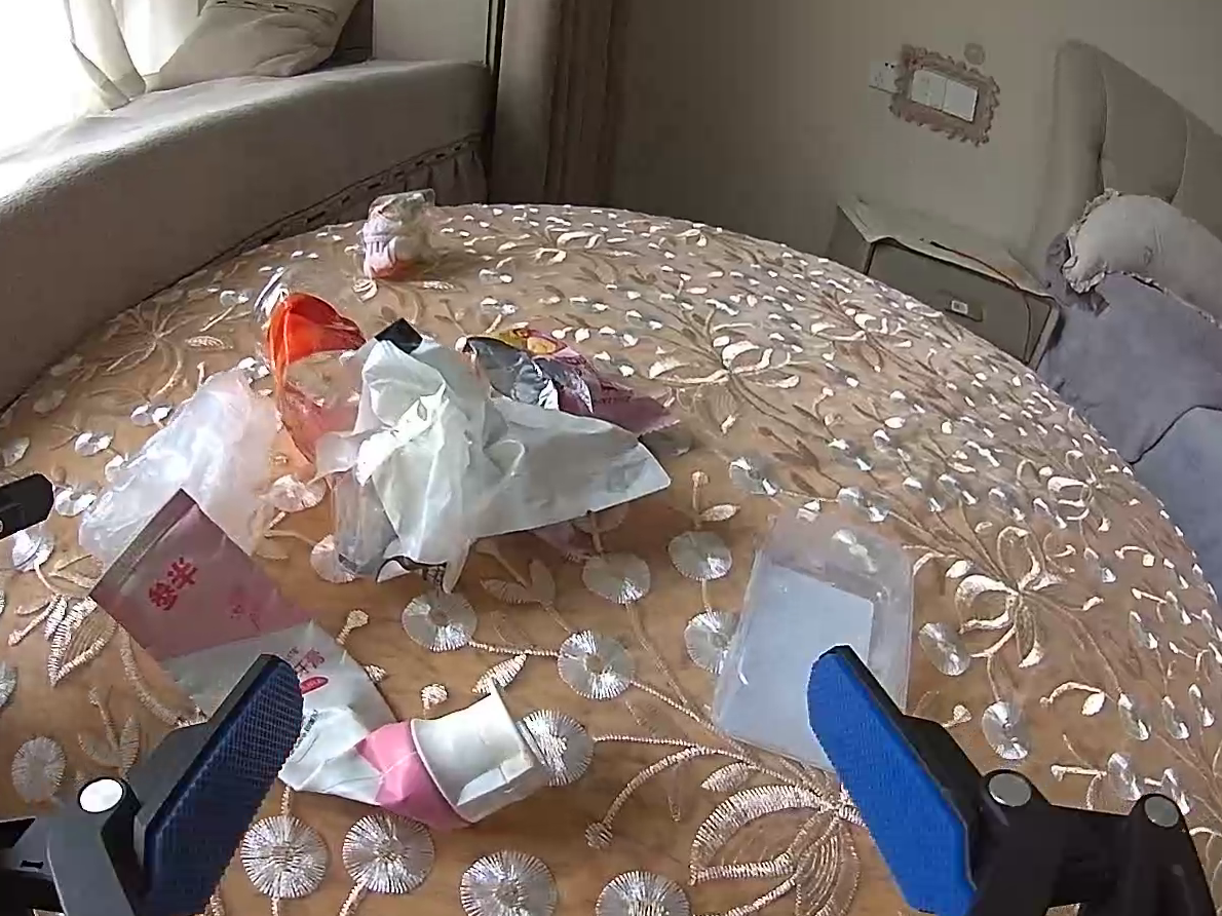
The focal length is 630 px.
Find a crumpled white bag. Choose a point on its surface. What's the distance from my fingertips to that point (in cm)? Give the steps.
Where the fingertips would meet: pixel (562, 662), depth ≈ 12.9 cm
Crumpled white bag: pixel (455, 451), depth ≈ 18.6 cm
Ahead = object depth - fingertip depth = 18.6 - 12.9 = 5.7 cm
Right of the fingertips ≈ -3.1 cm
Down from the fingertips ≈ -4.7 cm
Distance = √(ahead² + right² + down²) = √(5.7² + (-3.1)² + (-4.7)²) = 8.0 cm
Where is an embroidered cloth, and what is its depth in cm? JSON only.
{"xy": [763, 389], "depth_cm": 33.4}
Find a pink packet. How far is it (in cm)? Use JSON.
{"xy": [188, 584], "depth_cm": 16.6}
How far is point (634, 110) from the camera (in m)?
1.272
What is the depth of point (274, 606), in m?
0.177
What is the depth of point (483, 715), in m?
0.143
